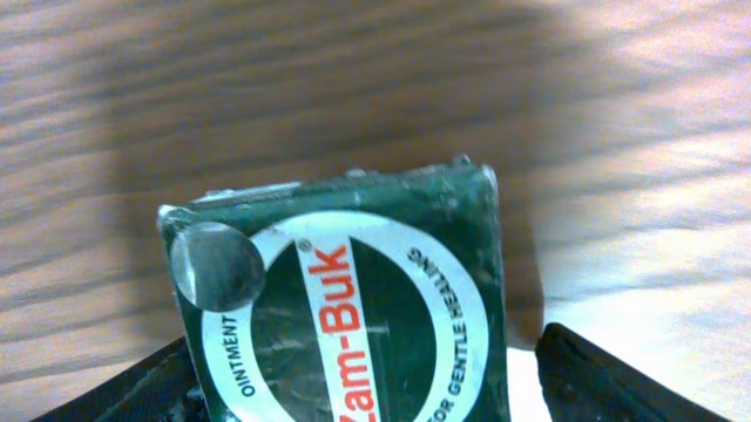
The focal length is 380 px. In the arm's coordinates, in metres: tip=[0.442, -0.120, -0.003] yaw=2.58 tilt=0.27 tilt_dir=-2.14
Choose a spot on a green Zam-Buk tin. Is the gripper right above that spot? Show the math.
Green Zam-Buk tin: pixel (337, 273)
Spot straight below the gripper: (374, 346)
Gap right in the image ≈ -0.007 m
Gap up in the image ≈ 0.028 m
Image right, in the arm's axes = (cos(yaw), sin(yaw)) = (cos(2.58), sin(2.58)) = (-0.846, 0.533)
Image up, in the arm's axes = (-sin(yaw), cos(yaw)) = (-0.533, -0.846)
Move = gap right * image right + gap up * image up = -0.007 * (-0.846, 0.533) + 0.028 * (-0.533, -0.846) = (-0.009, -0.027) m
Goal = tip + move = (0.442, -0.120) + (-0.009, -0.027) = (0.433, -0.147) m
Length of the move = sqrt((-0.009)^2 + (-0.027)^2) = 0.028 m
Lined up (within 0.02 m)? 0.028 >= 0.02, so no
